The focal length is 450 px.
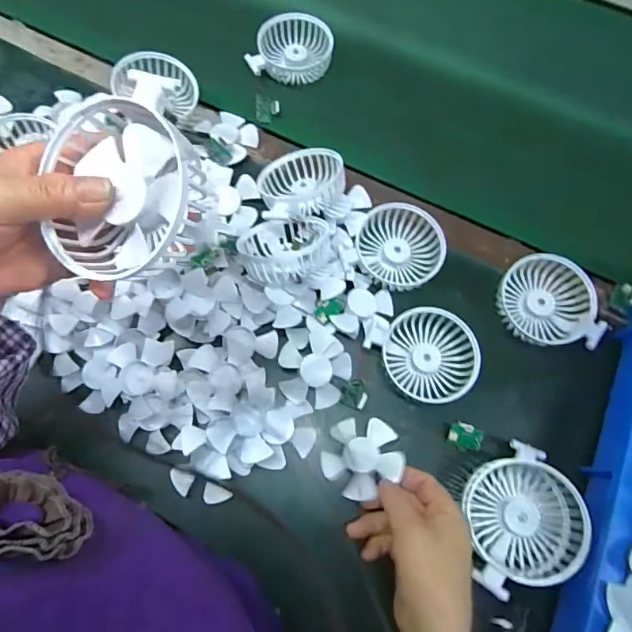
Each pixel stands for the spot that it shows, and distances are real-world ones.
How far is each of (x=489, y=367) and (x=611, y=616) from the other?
0.689ft

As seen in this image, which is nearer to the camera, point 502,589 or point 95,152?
point 95,152

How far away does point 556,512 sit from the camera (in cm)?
37.4

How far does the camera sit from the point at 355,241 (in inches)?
18.49

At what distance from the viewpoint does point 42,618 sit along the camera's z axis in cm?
20.0

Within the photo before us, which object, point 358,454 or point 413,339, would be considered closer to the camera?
point 358,454

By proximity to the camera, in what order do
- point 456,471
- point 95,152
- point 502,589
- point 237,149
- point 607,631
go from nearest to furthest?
1. point 95,152
2. point 607,631
3. point 502,589
4. point 456,471
5. point 237,149

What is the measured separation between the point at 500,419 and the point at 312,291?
0.216 meters

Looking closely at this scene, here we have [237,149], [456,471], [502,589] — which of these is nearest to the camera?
[502,589]

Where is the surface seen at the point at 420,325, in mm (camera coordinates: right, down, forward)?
(105, 10, 449)

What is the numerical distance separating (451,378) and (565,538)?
15.6 centimetres

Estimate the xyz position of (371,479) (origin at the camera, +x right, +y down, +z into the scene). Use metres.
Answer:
(0.048, 0.142, 0.387)

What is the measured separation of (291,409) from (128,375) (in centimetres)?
15.2

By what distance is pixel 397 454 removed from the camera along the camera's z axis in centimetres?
39.2

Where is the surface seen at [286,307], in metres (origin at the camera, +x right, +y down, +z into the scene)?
(-0.029, -0.008, 0.431)

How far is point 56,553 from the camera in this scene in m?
0.231

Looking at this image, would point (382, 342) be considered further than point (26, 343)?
Yes

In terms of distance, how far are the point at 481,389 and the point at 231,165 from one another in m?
0.353

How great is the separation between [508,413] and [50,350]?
0.434 m

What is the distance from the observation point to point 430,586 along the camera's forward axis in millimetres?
318

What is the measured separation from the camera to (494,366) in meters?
0.444

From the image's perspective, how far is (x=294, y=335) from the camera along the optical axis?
0.442m

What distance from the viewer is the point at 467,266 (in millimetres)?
470
